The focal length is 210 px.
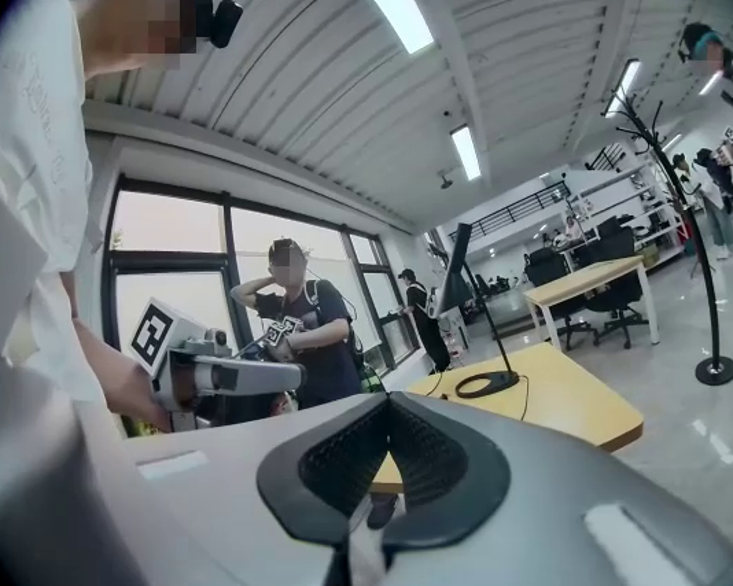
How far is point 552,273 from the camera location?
1947 mm

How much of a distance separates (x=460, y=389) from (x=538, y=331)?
2.171m

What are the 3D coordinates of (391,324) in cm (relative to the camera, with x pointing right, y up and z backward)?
(39.1, -49.2, -316.6)

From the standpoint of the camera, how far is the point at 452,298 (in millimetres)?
583

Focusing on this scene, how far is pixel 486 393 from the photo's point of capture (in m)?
0.516

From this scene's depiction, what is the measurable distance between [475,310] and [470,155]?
12.618ft

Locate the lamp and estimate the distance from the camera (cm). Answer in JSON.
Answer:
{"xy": [456, 283], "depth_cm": 58.3}

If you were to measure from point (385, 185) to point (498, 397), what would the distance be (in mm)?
3021

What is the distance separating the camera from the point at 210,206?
5.127ft

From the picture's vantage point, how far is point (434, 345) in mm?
2567

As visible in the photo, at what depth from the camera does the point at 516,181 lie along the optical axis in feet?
10.250

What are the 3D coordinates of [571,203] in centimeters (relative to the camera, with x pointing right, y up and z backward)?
(388.5, 174.7, -266.7)

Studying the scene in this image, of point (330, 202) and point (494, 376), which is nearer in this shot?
point (494, 376)

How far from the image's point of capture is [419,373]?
255.9 centimetres

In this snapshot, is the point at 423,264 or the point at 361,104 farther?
the point at 423,264

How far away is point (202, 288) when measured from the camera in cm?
133.7

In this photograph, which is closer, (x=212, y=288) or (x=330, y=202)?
(x=212, y=288)

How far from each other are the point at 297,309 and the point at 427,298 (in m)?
2.000
